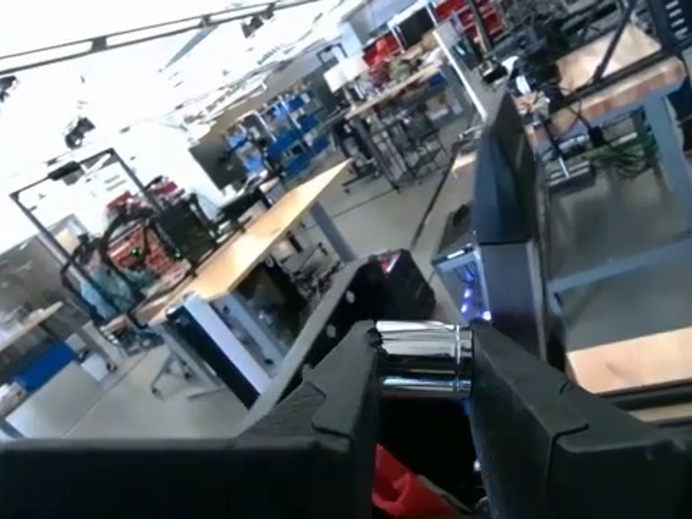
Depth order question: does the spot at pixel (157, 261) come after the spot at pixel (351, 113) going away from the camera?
Nope.
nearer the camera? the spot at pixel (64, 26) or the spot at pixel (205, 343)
spot at pixel (205, 343)
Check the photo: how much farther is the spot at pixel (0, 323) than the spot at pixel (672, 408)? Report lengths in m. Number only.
3.88
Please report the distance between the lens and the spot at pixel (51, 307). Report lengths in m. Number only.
4.57
